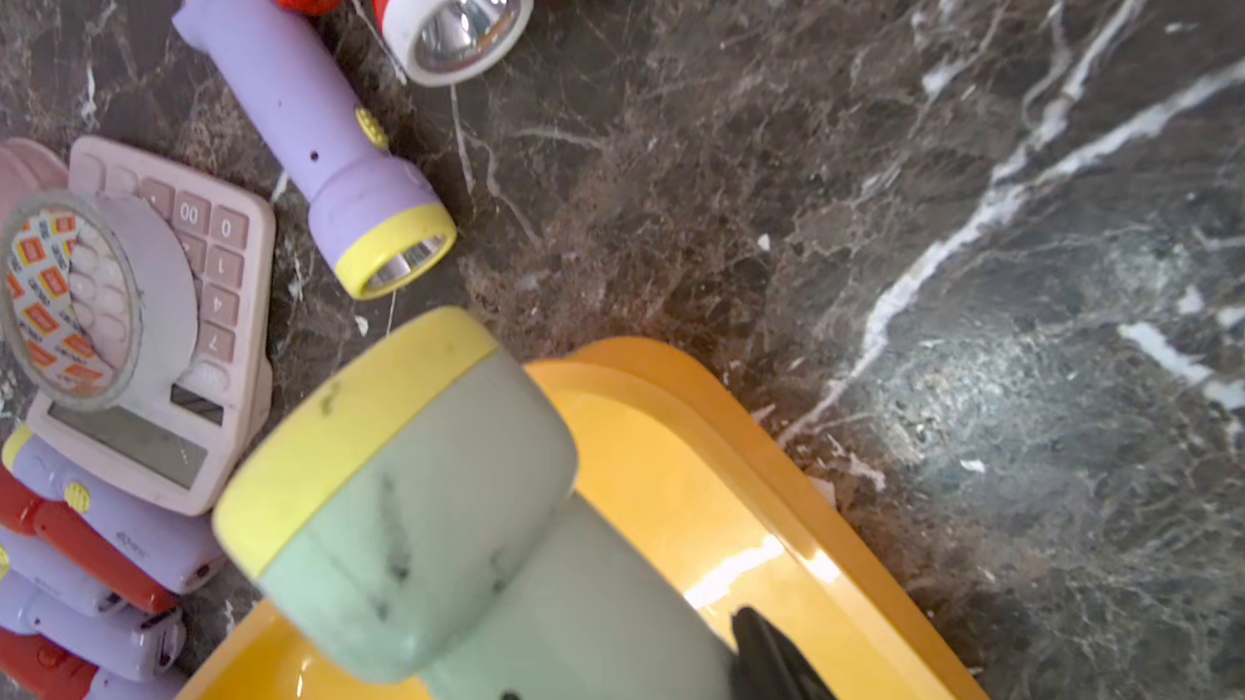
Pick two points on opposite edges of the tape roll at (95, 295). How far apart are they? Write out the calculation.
Real size ≈ 8.7 cm
Opposite edges: (95, 194), (95, 410)
Size in pixels = 410 - 194 = 216 px
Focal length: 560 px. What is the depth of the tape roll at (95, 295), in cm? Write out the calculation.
Depth = focal length * real size / size in pixels = 560 * 8.7 / 216 = 22.6 cm
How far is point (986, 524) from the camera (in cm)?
19.0
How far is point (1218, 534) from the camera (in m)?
0.173
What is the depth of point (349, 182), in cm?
19.4
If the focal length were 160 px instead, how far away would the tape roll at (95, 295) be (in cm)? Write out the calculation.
Depth = focal length * real size / size in pixels = 160 * 8.7 / 216 = 6.4 cm
